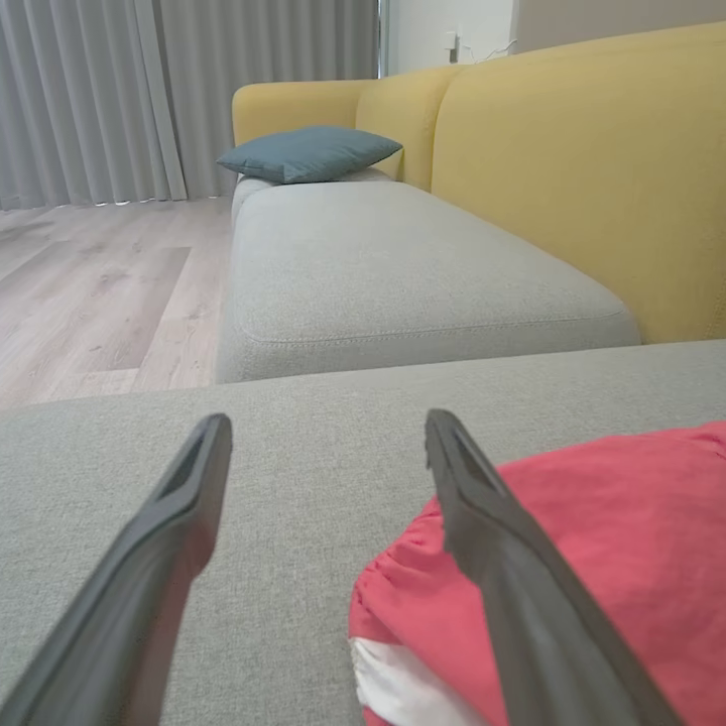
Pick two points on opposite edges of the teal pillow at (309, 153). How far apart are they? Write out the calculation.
Real size ≈ 64.7 cm
Edge pixels: (218, 159), (399, 149)
Apparent size = √((399 - 218)² + (159 - 149)²) = 181 px
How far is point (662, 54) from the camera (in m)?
0.659
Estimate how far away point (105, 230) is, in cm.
270.3
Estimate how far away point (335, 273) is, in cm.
70.8
